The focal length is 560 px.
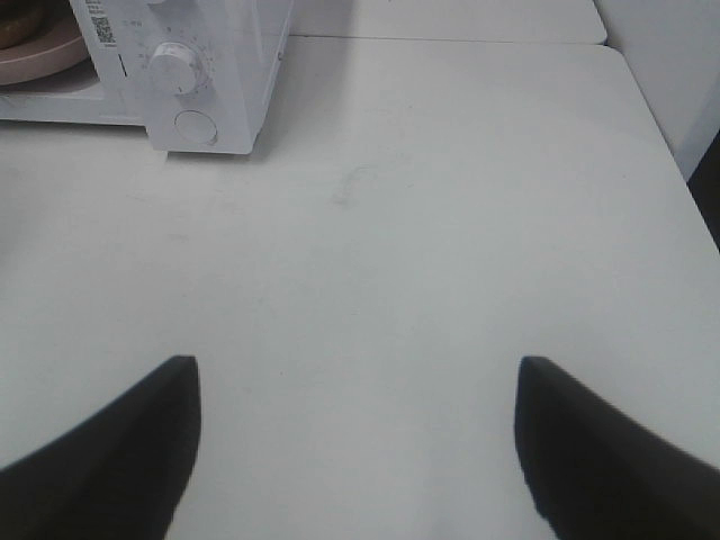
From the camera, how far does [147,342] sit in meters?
0.40

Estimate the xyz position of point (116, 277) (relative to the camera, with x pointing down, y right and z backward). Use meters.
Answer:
(0.022, -0.191, -0.444)

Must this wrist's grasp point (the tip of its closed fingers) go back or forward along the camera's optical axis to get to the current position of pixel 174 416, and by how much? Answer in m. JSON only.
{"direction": "back", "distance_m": 0.020}

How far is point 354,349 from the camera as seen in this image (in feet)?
1.31

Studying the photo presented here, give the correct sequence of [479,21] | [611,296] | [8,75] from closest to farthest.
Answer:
[611,296] < [8,75] < [479,21]

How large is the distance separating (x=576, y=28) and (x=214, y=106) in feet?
1.58

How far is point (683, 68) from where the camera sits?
1.770 feet

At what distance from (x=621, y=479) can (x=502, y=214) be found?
1.401 ft

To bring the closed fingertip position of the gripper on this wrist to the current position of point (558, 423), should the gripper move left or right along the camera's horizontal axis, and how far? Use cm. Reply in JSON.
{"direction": "right", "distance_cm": 3.5}

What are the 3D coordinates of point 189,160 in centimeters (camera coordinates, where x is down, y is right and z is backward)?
(-8.5, -16.4, -54.0)

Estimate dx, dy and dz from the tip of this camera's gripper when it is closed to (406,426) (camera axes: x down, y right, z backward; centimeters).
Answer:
(8.3, 2.9, -24.2)

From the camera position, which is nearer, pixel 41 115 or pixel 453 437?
pixel 453 437

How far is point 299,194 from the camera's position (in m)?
0.51

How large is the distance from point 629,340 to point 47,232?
467mm

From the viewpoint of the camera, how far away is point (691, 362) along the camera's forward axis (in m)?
0.40

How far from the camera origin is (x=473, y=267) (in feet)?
1.48

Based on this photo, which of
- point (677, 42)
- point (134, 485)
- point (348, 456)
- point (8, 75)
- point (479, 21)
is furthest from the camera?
point (479, 21)

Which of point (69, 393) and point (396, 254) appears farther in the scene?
point (396, 254)

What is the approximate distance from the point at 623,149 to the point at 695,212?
9.5 centimetres

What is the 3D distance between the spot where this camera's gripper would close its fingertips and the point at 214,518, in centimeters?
25.5

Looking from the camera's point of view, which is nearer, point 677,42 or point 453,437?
point 453,437

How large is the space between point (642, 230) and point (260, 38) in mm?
381

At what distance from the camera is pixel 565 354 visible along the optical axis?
15.68 inches

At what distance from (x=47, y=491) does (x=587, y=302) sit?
41.9 cm

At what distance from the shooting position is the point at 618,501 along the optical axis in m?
0.08

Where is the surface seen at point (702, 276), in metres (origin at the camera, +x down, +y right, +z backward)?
(0.022, 0.270, -0.448)

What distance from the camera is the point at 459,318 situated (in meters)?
0.42
